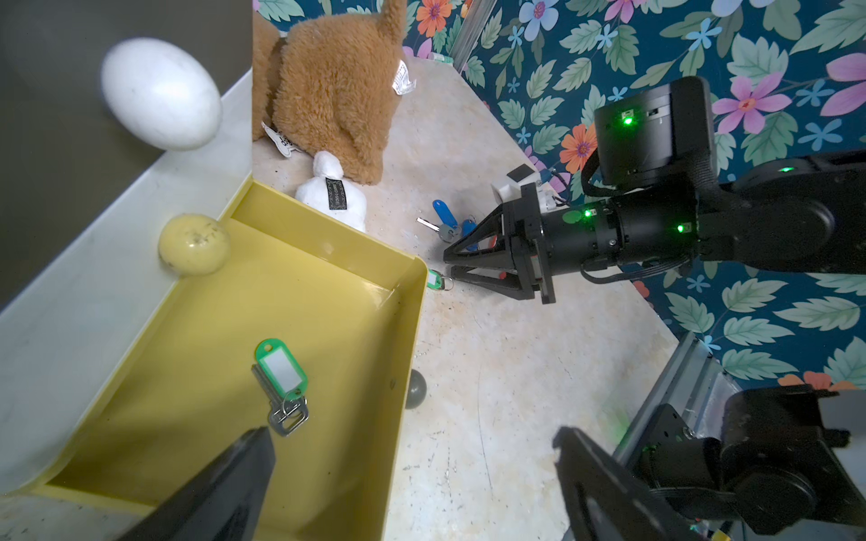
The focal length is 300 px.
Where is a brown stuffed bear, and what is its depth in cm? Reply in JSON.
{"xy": [335, 98], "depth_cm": 30.0}
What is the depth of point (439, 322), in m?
0.319
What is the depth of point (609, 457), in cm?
7.7
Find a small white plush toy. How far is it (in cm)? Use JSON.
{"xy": [326, 192], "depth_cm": 28.9}
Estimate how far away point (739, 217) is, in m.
0.182
